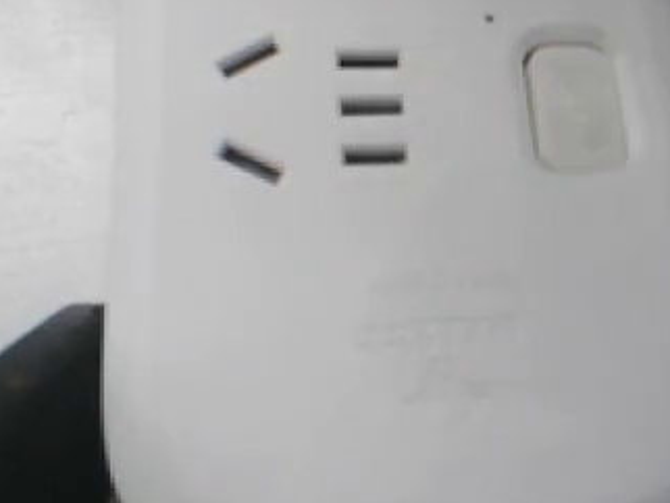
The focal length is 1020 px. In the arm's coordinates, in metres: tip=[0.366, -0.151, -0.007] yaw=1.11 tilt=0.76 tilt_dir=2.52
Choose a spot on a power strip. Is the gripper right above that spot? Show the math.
Power strip: pixel (423, 319)
Going straight down, the gripper lands at: (437, 419)
Error right in the picture ≈ -0.003 m
Error up in the picture ≈ 0.010 m
Picture right, in the arm's axes = (cos(yaw), sin(yaw)) = (cos(1.11), sin(1.11)) = (0.445, 0.896)
Picture up, in the arm's axes = (-sin(yaw), cos(yaw)) = (-0.896, 0.445)
Move = error right * picture right + error up * picture up = -0.003 * (0.445, 0.896) + 0.010 * (-0.896, 0.445) = (-0.010, 0.002) m
New position = tip + move = (0.366, -0.151) + (-0.010, 0.002) = (0.356, -0.149) m
Distance to move = sqrt((-0.010)^2 + 0.002^2) = 0.010 m
Lined up (within 0.02 m)? 0.010 < 0.02, so yes
